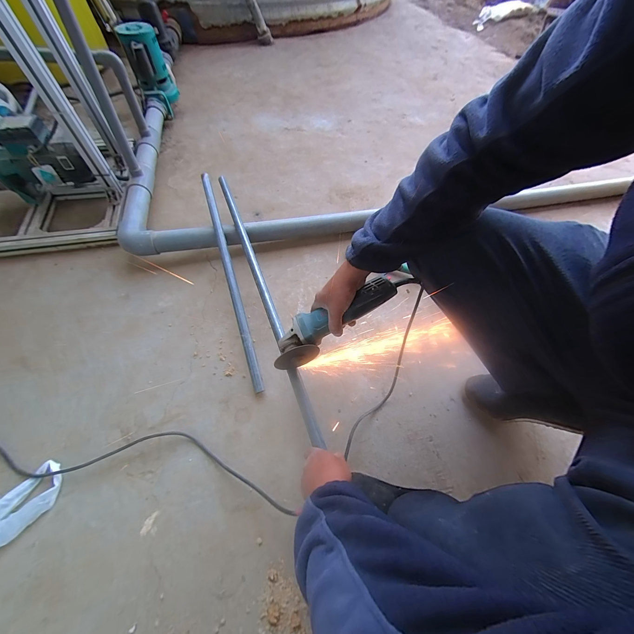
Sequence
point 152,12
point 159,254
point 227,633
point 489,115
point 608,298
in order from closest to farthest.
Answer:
1. point 608,298
2. point 489,115
3. point 227,633
4. point 159,254
5. point 152,12

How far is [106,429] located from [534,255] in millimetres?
884

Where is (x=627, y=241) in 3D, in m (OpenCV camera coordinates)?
(0.202, -0.049, 0.174)

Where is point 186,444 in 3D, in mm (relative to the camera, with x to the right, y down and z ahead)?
(-286, 280, 585)

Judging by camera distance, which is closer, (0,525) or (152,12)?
(0,525)

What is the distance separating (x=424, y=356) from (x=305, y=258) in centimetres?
46.7

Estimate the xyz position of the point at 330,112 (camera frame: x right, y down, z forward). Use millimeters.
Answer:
(67, -1029, 1344)

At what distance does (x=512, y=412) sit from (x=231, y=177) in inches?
46.63

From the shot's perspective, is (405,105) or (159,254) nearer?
(159,254)

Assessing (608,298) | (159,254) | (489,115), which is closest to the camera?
(608,298)

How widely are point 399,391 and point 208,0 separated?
7.613ft

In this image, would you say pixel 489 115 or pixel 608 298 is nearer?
pixel 608 298

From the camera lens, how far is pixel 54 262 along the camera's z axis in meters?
0.803

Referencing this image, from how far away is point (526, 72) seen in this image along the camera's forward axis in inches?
10.86

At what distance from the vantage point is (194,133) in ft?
4.050

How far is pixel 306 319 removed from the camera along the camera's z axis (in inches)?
21.08

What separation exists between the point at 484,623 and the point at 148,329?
80.2cm

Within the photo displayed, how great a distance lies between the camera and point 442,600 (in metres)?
0.158

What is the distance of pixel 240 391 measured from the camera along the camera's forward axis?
64.6 centimetres

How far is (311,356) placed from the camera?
579 mm

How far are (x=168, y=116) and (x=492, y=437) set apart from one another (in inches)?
67.75

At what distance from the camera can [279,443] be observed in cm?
59.8

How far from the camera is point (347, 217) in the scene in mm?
882
